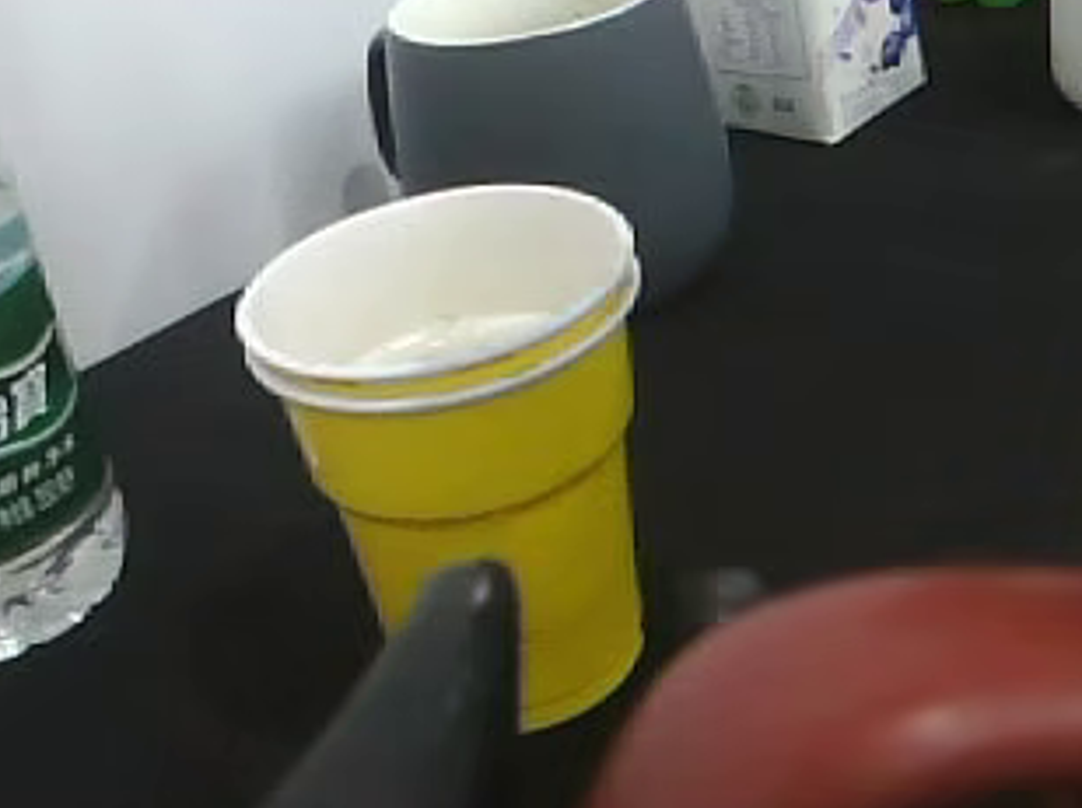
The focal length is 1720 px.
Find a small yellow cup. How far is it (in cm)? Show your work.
Location: (463, 445)
Edge pixels: (302, 458), (628, 458)
Span in pixels = 628 - 302 = 326 px
Actual span ~ 5.8 cm
Distance = focal length * actual span / span in pixels = 1720 * 5.8 / 326 = 30.6 cm
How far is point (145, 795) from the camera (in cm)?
31.9
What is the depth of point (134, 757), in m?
0.330
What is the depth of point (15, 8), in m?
0.464
